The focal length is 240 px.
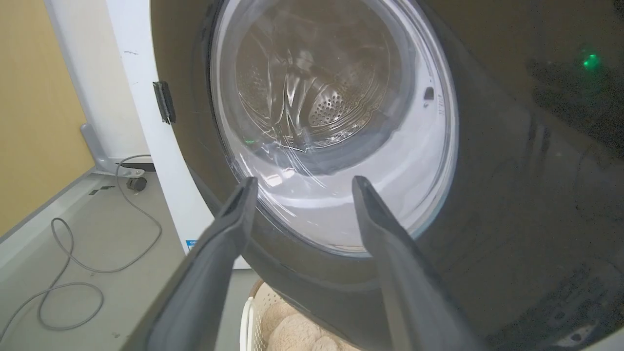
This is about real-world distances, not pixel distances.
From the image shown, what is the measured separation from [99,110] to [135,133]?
0.147m

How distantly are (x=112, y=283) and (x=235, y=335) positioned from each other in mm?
375

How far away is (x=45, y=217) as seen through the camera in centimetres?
74.9

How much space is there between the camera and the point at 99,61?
80.7 centimetres

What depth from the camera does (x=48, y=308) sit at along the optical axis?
539 mm

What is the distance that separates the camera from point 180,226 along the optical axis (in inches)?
20.89

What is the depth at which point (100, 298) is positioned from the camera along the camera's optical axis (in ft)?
1.868

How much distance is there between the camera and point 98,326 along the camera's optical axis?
1.683 ft

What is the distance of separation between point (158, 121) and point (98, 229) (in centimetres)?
63.9

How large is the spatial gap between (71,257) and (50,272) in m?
0.058

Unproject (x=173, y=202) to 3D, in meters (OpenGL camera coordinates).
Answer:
(-0.285, -0.070, -0.494)

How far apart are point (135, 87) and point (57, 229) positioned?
76.5cm

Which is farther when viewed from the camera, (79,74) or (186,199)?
(79,74)

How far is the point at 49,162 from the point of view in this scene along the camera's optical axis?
753 mm

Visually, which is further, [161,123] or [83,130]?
[83,130]

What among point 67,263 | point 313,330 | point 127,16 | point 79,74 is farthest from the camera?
point 79,74

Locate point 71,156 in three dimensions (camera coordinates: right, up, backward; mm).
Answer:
(-870, 48, -835)

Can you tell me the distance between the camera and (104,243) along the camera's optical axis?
0.716 meters

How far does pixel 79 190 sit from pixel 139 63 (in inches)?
34.25

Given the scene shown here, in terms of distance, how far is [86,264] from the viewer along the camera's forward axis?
649mm

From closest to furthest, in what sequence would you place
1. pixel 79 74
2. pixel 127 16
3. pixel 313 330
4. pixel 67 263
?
pixel 127 16
pixel 313 330
pixel 67 263
pixel 79 74

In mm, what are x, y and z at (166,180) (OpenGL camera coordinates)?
(-281, -22, -464)

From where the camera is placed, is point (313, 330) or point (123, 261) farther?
point (123, 261)
